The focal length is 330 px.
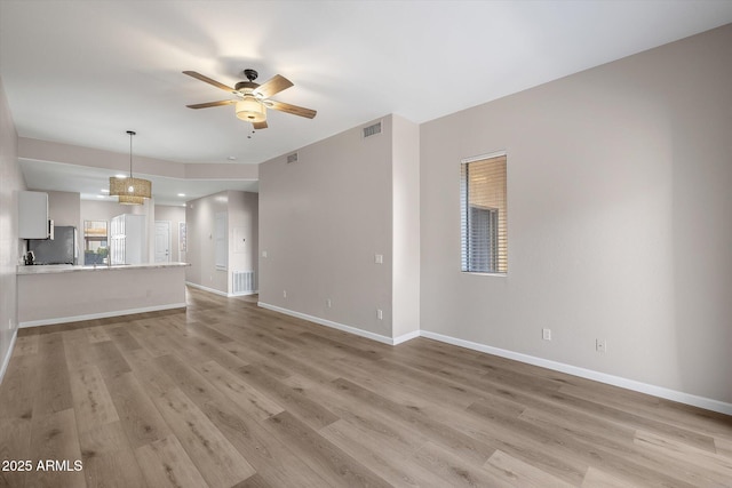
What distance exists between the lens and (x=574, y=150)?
340 centimetres

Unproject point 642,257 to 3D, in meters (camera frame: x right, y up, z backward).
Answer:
(2.56, -0.13, -3.03)

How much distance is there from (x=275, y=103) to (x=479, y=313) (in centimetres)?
343

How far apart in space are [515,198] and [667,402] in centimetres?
233

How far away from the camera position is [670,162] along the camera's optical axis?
289cm

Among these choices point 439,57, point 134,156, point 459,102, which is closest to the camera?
point 439,57

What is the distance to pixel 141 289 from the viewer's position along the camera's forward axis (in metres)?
6.50

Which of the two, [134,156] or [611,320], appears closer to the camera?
[611,320]

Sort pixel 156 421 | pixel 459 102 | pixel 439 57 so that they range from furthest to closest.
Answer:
pixel 459 102, pixel 439 57, pixel 156 421

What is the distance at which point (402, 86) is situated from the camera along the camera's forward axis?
368cm

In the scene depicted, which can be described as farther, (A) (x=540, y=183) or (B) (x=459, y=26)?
(A) (x=540, y=183)

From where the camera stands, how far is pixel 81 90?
12.3 ft

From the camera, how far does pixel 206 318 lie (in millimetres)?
5973

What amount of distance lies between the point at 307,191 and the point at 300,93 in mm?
2173

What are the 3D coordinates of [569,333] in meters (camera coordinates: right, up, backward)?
(2.14, -0.94, -3.44)

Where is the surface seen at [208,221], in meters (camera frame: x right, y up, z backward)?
(-4.54, 0.66, -9.44)

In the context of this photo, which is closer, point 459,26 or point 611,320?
point 459,26

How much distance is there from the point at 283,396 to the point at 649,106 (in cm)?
425

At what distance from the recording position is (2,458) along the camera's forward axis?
6.75ft

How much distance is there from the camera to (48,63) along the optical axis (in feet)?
10.4

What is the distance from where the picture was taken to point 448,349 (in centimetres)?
424

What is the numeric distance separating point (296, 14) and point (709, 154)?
140 inches

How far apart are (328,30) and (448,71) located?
1330 millimetres
